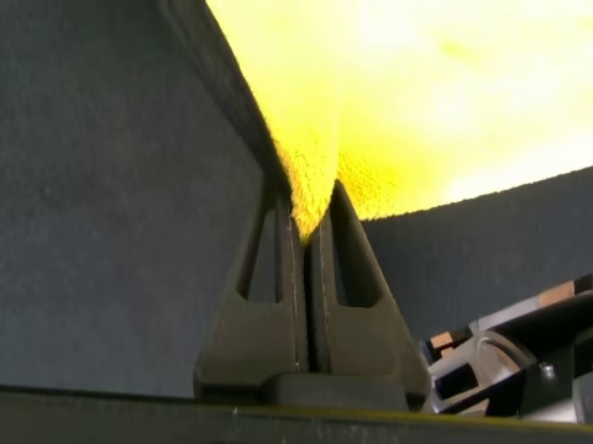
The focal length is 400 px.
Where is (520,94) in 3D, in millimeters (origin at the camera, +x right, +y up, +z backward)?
(121, 70, -228)

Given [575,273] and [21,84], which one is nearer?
[21,84]

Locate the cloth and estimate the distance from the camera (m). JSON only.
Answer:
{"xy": [450, 100], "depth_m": 0.216}

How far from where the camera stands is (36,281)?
21.7 centimetres

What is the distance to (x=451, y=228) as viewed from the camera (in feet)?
0.932

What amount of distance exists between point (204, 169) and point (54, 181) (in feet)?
0.272

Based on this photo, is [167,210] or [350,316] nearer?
[350,316]

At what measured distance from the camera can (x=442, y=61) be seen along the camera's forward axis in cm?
22.0

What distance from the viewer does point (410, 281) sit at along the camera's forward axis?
0.287 metres

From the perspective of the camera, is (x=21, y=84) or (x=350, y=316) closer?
(x=350, y=316)

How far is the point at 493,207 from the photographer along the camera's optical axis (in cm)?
28.9

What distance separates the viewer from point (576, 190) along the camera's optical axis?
30.3 centimetres

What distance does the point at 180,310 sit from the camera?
24.5 cm

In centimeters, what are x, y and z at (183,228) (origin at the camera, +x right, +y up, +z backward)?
(-6.8, -0.4, -23.4)

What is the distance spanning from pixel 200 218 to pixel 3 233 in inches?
4.34

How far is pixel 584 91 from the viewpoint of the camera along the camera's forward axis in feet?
0.775

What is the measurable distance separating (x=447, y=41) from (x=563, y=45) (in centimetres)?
6.9

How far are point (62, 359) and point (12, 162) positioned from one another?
0.400 ft
